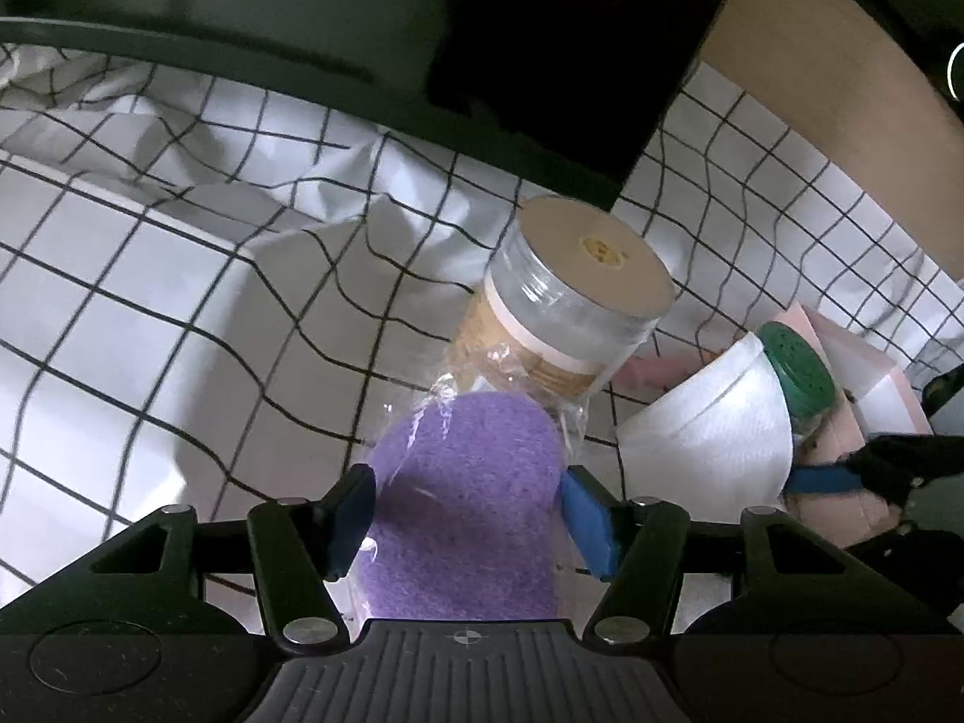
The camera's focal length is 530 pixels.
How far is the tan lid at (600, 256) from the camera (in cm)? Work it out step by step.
Real span ~ 7.2 cm
Opposite edges: (524, 208), (672, 303)
Span in pixels = sqrt((672 - 524)**2 + (303 - 208)**2) = 176 px
Depth = focal length * real span / span in pixels = 530 * 7.2 / 176 = 21.7 cm
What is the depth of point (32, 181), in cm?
17.5
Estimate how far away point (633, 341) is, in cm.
19.7
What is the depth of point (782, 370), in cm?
25.4
